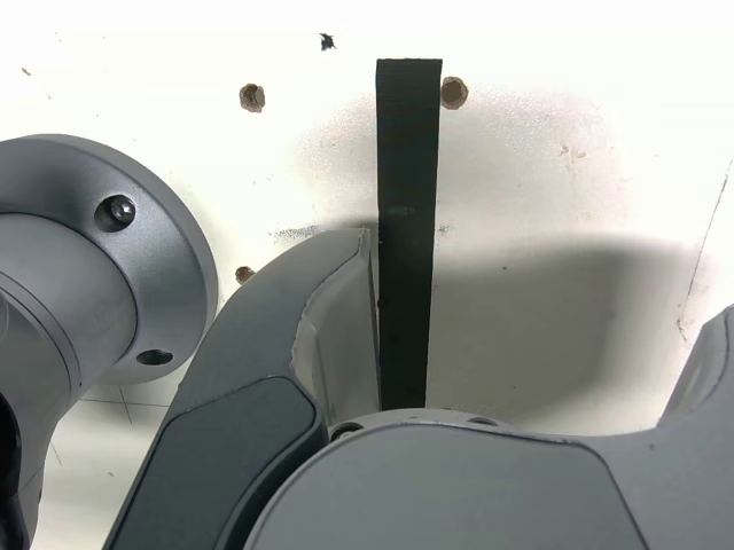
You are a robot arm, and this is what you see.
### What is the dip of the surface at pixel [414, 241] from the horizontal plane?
Around 0 degrees.

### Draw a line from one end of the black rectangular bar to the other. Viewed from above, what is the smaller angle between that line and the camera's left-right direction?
Around 89 degrees.

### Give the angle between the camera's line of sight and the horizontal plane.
Around 62 degrees.

